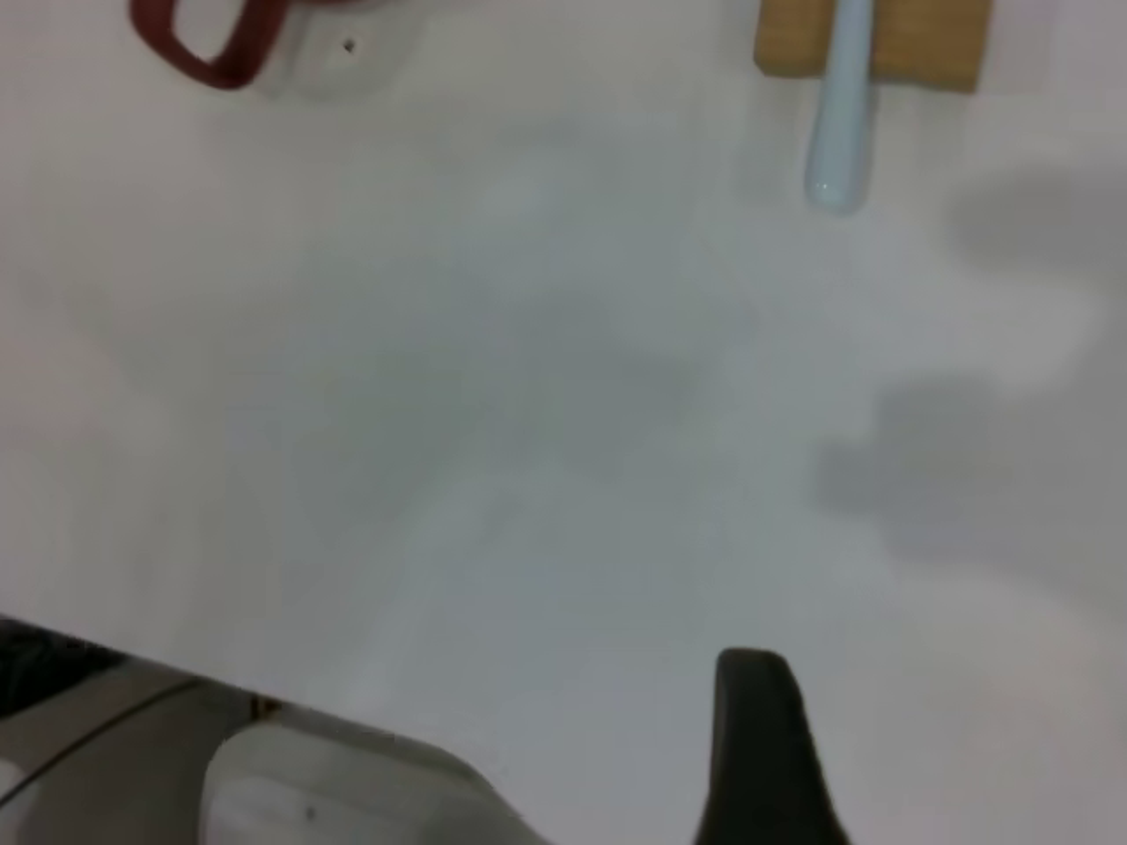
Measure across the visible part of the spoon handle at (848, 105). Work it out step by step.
Actual size ≈ 1.6 cm
Opposite edges: (819, 102), (871, 109)
Size in the image = √((871 - 819)² + (109 - 102)²) = 52 px
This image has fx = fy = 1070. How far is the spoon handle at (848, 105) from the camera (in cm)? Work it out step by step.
Depth = focal length × actual size / size in the image = 1070 × 1.6 / 52 = 32.9 cm
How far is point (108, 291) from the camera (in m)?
0.434
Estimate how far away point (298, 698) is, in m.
0.420
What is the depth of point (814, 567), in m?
0.354
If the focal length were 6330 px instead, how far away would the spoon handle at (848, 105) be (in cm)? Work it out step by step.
Depth = focal length × actual size / size in the image = 6330 × 1.6 / 52 = 194.8 cm
